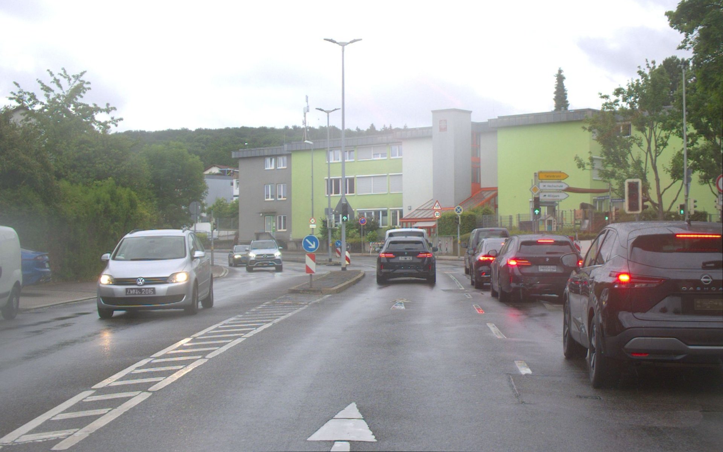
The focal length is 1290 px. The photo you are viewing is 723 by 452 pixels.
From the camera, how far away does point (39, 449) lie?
852 cm

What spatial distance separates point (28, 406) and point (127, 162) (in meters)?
47.3

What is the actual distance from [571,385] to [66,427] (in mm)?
5394

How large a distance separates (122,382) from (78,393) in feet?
2.99

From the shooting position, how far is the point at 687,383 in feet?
37.2

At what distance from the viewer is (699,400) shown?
37.2ft

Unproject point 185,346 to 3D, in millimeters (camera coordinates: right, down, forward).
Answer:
(-2175, 1558, 16192)

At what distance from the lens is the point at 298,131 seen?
32.3 meters

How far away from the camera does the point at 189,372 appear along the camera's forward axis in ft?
42.6

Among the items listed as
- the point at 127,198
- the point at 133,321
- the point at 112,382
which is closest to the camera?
the point at 112,382

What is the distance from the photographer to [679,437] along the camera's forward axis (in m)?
11.2

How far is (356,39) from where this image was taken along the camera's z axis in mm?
57078

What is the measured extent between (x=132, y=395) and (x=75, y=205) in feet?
92.4

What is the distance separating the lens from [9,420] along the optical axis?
32.2 ft

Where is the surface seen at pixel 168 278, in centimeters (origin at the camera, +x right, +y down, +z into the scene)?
(-341, 102, 2309)

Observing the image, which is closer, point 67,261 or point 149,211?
point 67,261

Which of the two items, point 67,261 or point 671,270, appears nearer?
point 671,270

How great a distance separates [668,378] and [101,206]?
32.9 meters

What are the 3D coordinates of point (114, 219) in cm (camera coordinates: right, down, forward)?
(-848, -9, 4472)

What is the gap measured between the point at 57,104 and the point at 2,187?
129 ft

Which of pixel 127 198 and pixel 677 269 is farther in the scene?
pixel 127 198

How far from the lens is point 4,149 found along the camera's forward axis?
118 feet

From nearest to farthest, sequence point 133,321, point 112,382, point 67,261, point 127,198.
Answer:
point 112,382
point 133,321
point 67,261
point 127,198
